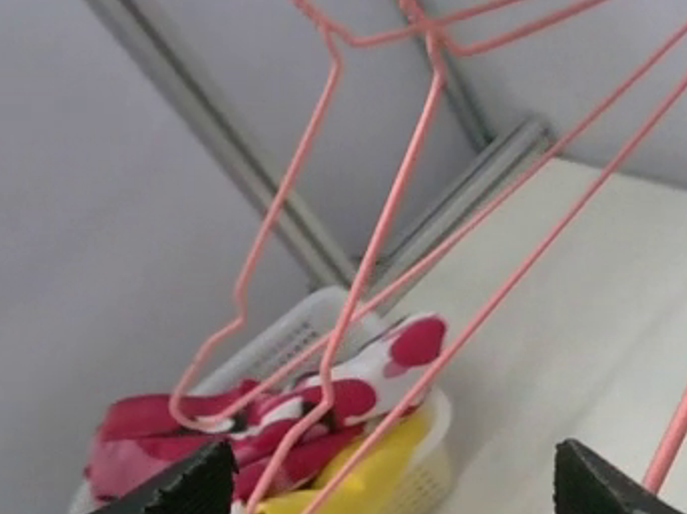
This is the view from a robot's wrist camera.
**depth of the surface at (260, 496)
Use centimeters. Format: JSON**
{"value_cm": 48.1}

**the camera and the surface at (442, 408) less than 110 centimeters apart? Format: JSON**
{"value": true}

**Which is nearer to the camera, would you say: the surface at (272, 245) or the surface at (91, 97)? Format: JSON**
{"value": "surface at (91, 97)"}

